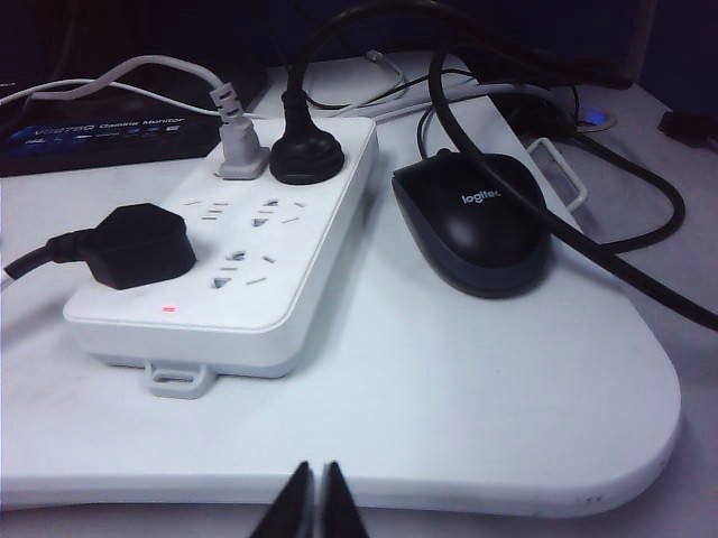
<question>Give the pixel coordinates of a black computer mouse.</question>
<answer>x=478, y=218</answer>
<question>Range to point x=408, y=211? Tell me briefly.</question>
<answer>Depth: 244 mm.</answer>
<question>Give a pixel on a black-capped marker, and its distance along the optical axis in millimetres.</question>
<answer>This photo doesn't show any black-capped marker.</answer>
